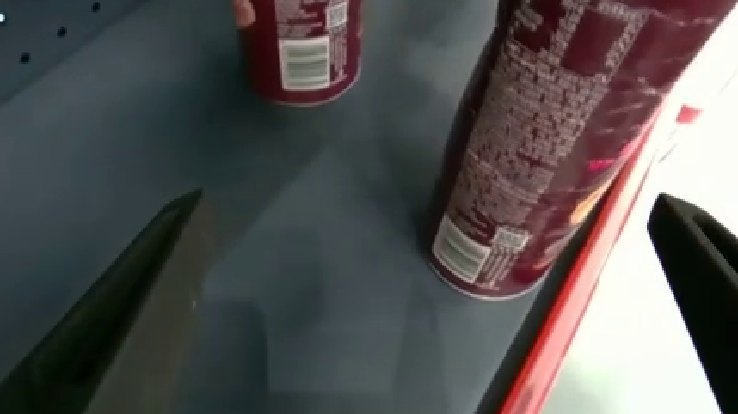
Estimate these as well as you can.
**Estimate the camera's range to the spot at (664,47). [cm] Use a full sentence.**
Seen from the camera, the spot at (664,47) lies at a depth of 14.2 centimeters.

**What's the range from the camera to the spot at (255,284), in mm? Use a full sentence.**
The range from the camera to the spot at (255,284) is 260 millimeters.

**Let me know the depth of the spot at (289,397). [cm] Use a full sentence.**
The z-distance from the camera to the spot at (289,397) is 23.2 centimeters.

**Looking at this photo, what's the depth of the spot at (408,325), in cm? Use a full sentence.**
The camera sees the spot at (408,325) at a depth of 25.1 centimeters.

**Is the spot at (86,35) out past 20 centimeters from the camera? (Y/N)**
Y.

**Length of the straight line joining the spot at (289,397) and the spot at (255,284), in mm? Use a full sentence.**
distance from the spot at (289,397) to the spot at (255,284) is roughly 55 millimeters

